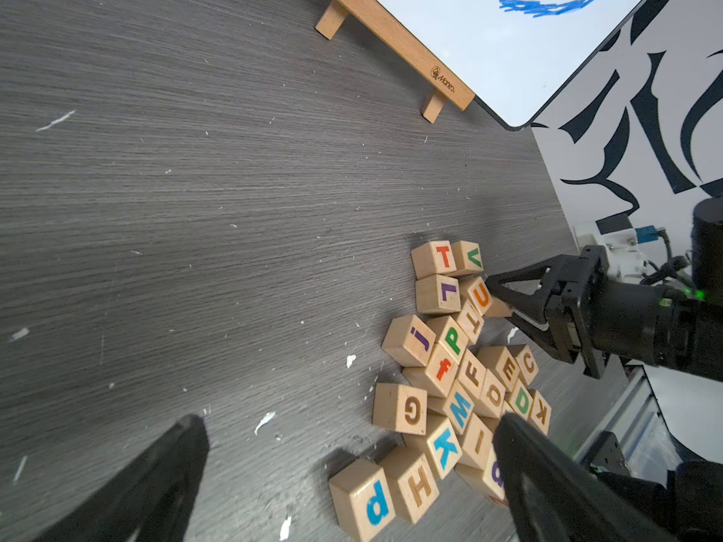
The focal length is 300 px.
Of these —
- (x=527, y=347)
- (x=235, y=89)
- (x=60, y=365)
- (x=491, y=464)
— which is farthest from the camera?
(x=527, y=347)

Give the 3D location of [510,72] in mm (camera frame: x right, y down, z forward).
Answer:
(176, -221, 366)

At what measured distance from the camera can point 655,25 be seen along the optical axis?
0.525 metres

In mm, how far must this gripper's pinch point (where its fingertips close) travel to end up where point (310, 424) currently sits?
134

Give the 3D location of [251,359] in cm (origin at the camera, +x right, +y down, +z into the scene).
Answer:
(-7.5, 5.6, 20.2)

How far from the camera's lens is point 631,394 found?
54.1 cm

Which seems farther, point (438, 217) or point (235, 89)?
point (438, 217)

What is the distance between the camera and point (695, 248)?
0.201 metres

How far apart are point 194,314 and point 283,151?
0.482 ft

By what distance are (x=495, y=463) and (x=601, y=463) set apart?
239 mm

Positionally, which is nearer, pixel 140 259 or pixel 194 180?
pixel 140 259

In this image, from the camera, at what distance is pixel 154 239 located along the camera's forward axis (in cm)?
18.4

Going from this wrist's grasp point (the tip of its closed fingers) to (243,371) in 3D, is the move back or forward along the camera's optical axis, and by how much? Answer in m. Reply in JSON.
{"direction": "forward", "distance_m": 0.101}

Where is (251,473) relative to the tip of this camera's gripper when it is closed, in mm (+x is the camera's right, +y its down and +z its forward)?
(-62, 69, 90)

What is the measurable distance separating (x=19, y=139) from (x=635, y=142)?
800 millimetres

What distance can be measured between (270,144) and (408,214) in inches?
6.24

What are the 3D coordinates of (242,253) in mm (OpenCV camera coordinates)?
(-87, -12, 216)

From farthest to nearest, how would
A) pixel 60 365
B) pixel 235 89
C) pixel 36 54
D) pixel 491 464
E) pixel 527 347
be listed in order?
pixel 527 347, pixel 491 464, pixel 235 89, pixel 36 54, pixel 60 365

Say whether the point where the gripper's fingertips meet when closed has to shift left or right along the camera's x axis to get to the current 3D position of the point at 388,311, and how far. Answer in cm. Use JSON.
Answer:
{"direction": "right", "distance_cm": 3.0}

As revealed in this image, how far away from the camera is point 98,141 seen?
179 mm

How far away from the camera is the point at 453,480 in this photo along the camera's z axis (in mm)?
277

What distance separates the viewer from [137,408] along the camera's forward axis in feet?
0.528

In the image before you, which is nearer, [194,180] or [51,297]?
[51,297]

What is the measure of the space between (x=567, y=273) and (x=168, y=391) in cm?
31.0

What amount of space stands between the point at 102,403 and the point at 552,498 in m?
0.198

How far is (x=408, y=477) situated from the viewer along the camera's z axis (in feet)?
0.712

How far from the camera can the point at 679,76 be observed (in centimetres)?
51.3
